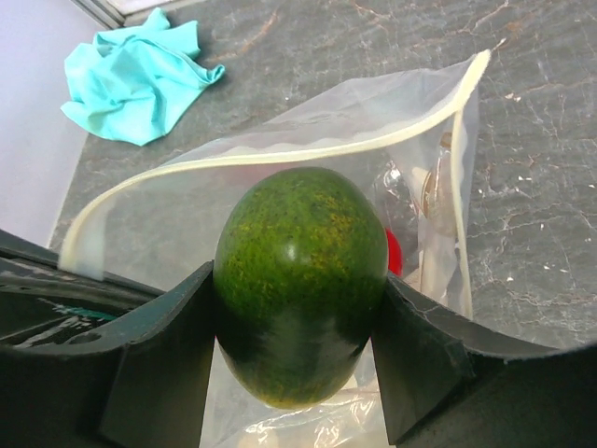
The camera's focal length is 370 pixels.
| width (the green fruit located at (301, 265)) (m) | 0.050 |
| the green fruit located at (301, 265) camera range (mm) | 93 |
